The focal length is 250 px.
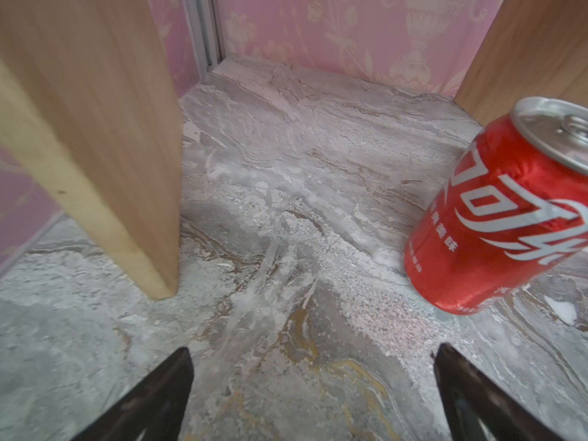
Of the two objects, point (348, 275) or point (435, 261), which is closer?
point (435, 261)

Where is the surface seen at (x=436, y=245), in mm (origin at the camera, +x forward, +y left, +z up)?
(137, -83, -13)

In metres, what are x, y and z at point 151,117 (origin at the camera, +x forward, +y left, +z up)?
(0.171, 0.093, 0.063)

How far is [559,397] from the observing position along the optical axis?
0.14 meters

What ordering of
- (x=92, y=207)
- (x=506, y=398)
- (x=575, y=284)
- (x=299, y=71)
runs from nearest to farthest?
(x=506, y=398) → (x=92, y=207) → (x=575, y=284) → (x=299, y=71)

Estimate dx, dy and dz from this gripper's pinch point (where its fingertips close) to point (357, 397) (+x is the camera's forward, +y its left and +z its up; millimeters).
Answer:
(40, -27, -43)

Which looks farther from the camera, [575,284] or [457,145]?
[457,145]

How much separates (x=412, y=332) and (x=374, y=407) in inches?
1.92

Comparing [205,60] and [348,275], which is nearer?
[348,275]

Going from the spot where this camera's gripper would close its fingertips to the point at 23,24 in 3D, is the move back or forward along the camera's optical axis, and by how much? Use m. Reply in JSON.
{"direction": "back", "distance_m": 0.019}

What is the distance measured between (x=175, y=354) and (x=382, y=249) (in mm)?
153

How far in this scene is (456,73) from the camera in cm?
34.5

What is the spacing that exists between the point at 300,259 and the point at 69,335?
0.14 metres

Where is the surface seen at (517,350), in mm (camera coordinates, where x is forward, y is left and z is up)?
(150, -147, -80)

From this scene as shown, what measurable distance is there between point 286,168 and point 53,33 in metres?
0.17

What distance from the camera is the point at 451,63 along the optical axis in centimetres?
33.9

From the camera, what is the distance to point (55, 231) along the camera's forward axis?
19.4cm

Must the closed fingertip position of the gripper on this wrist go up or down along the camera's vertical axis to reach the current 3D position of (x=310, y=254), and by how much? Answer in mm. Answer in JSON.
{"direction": "up", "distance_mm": 25}

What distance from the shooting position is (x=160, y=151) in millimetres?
180

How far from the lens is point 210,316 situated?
0.16m

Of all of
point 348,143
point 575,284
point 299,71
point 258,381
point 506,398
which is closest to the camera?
point 506,398

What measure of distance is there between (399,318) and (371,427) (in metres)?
0.06

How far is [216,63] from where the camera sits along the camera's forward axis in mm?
411

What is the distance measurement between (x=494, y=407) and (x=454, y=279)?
0.274ft

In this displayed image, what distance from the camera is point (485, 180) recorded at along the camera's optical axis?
0.332 feet

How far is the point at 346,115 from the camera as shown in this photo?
310 millimetres

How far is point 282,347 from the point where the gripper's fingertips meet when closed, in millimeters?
61
